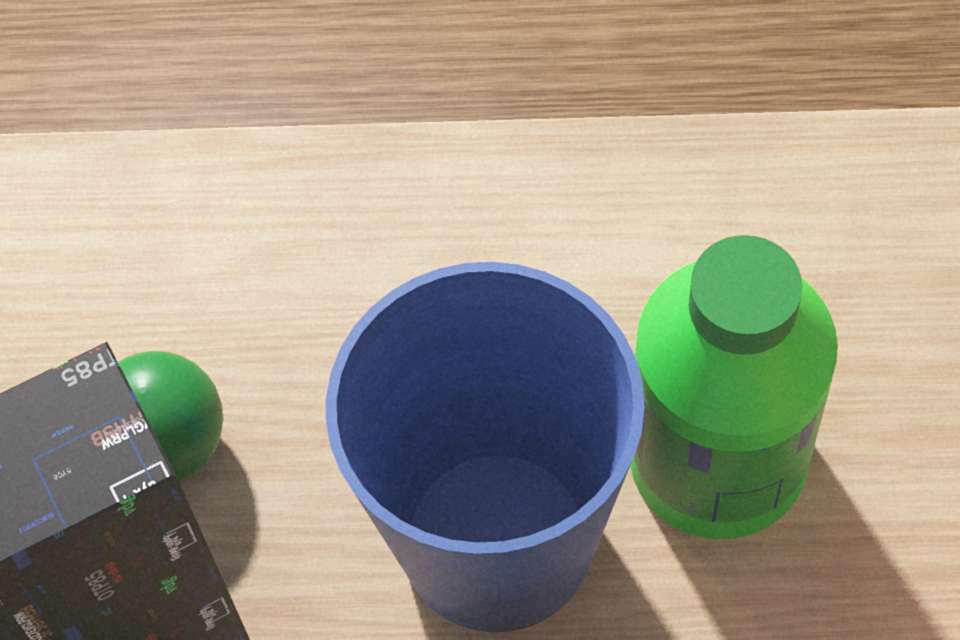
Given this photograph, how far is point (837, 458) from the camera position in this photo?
668 mm

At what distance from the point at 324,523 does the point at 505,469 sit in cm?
6.0

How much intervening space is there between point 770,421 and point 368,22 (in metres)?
1.091

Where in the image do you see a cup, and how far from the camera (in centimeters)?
[487, 435], 65.7 centimeters

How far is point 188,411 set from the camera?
64.3cm

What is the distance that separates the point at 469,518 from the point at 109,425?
18.7 cm

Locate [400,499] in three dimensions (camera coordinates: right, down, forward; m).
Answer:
(-0.024, 0.055, 0.643)

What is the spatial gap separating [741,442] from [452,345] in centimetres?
8.9

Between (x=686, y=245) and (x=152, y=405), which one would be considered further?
(x=686, y=245)

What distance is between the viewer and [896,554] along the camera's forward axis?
653mm

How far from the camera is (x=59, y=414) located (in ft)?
1.635

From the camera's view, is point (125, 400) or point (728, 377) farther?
point (728, 377)

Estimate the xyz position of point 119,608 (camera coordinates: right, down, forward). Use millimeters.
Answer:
(-93, 74, 537)

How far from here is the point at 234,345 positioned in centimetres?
69.4

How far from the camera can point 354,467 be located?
22.53 inches

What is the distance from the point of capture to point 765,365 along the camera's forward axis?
22.51 inches

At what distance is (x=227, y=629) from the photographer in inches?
23.12
